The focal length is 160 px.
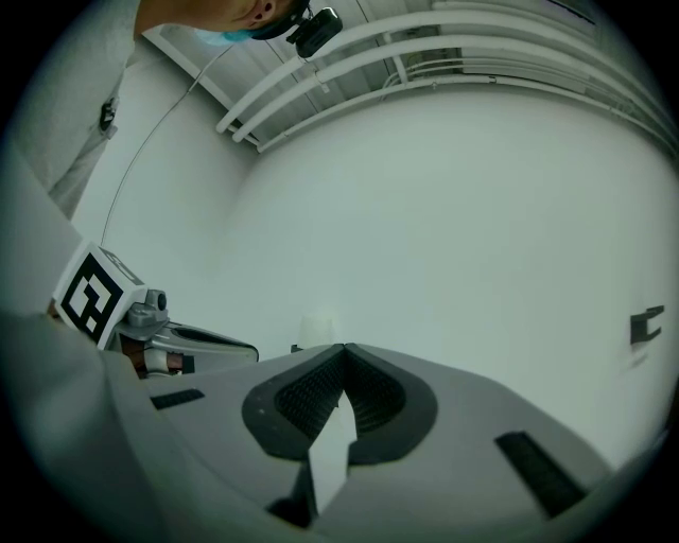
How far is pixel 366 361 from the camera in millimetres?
80

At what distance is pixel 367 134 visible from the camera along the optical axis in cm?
69.1

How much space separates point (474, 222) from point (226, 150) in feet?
6.125

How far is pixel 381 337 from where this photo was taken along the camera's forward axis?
1.286 ft

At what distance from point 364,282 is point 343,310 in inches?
4.03

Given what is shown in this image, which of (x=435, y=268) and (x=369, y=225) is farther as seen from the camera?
(x=369, y=225)

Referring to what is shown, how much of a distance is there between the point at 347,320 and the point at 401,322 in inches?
5.93

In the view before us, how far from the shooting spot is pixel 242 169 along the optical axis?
49.41 inches

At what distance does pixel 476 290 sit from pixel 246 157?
1970mm

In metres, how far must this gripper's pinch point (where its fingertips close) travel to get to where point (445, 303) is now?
0.357

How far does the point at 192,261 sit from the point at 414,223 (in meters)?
1.351

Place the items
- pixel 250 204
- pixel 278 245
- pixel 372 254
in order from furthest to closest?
pixel 250 204 → pixel 278 245 → pixel 372 254

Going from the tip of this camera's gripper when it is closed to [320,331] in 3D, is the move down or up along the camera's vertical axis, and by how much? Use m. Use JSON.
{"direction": "down", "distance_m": 0.145}

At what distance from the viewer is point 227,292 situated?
0.785 m

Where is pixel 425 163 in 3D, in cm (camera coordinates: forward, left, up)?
(48.3, -30.9, 37.7)

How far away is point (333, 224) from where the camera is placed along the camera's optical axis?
1.900 ft

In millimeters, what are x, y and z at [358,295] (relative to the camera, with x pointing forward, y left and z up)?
(455, -50, -81)

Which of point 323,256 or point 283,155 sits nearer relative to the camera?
point 323,256

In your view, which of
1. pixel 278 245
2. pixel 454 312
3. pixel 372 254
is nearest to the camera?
pixel 454 312

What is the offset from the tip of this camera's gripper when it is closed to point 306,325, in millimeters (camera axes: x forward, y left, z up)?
(396, 107, -136)

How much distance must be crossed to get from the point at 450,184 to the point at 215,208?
151.3cm

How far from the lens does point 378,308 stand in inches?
16.51

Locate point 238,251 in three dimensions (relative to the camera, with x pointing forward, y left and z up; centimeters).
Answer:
(85.9, 61.1, 9.3)

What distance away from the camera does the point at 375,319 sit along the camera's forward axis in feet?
1.357

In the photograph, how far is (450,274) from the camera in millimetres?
359

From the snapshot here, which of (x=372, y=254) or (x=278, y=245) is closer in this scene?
(x=372, y=254)

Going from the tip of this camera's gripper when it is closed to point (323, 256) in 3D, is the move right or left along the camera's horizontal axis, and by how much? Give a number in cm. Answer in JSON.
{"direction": "left", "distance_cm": 5.5}
